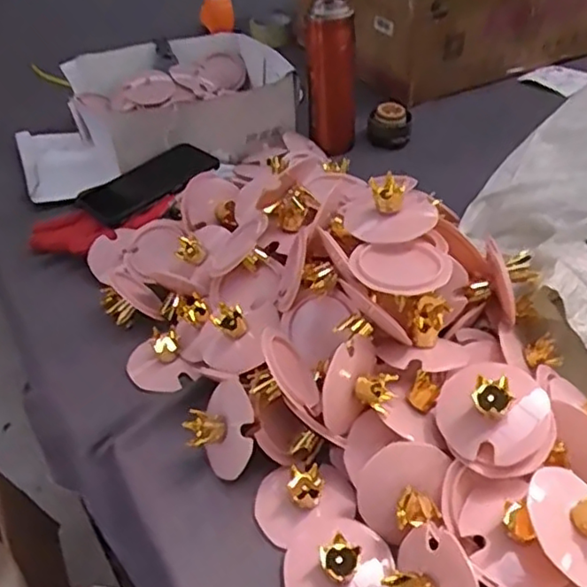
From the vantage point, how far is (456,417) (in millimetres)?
459

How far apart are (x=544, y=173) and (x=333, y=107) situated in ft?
1.081

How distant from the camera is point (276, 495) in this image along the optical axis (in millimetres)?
492

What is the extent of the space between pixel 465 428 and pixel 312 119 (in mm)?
613

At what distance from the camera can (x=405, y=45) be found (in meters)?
1.011

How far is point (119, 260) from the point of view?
746mm

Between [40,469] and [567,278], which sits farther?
[40,469]

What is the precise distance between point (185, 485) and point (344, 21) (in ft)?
2.058

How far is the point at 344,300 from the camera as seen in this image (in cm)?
53.1

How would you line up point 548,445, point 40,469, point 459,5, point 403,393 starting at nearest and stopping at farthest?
point 548,445 → point 403,393 → point 459,5 → point 40,469

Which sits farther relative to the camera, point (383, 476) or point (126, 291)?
point (126, 291)

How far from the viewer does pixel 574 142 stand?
2.372 ft

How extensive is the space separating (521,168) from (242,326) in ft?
1.278

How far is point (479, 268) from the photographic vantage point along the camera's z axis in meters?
0.573

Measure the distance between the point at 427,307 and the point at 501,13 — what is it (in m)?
0.767

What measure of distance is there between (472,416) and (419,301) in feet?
0.328

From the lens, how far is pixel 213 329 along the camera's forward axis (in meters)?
0.610

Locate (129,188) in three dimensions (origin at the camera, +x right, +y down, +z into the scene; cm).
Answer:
(-22.9, -14.7, 87.9)

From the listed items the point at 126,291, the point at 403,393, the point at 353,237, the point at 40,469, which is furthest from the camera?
the point at 40,469

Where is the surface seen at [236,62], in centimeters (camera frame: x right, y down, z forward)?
(-9.8, -39.8, 108.0)

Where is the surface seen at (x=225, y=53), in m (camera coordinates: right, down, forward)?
(-0.117, -0.412, 1.075)

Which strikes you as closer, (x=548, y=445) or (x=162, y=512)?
(x=548, y=445)

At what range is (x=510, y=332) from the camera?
22.16 inches
